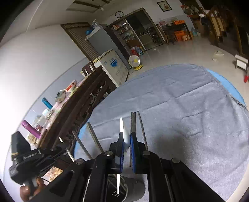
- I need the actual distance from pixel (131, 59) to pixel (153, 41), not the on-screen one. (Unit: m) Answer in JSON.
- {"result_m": 2.80}
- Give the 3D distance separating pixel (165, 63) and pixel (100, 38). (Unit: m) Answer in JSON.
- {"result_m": 1.97}
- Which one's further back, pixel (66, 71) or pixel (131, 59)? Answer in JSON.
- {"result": "pixel (131, 59)"}
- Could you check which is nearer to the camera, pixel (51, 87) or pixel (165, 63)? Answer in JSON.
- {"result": "pixel (51, 87)"}
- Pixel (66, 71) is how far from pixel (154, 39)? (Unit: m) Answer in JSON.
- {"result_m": 4.30}
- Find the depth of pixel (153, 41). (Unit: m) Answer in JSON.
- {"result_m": 3.78}
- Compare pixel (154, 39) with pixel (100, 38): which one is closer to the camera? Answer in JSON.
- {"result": "pixel (100, 38)"}
